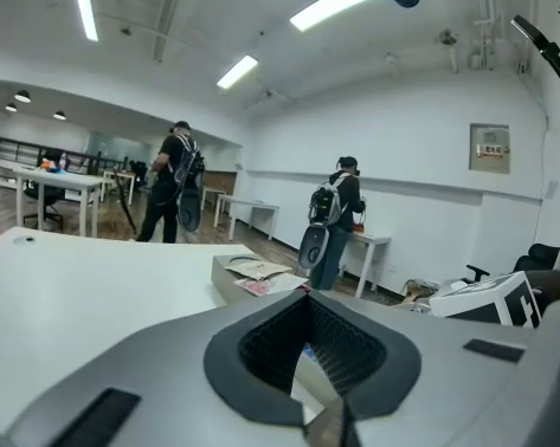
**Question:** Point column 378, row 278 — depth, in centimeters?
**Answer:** Roughly 210.2 cm

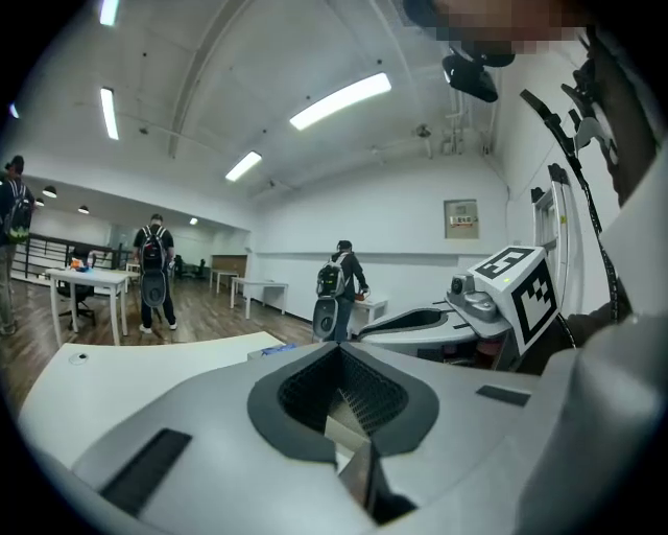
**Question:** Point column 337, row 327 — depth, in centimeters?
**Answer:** Roughly 193.2 cm

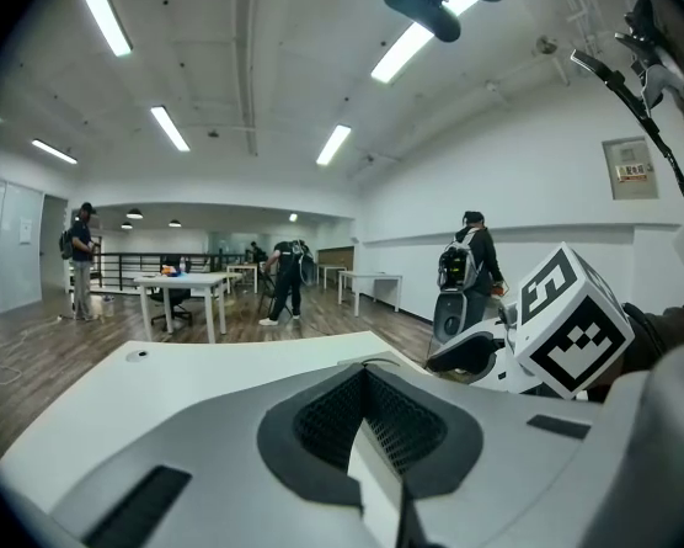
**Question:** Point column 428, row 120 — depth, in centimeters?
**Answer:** Roughly 210.0 cm

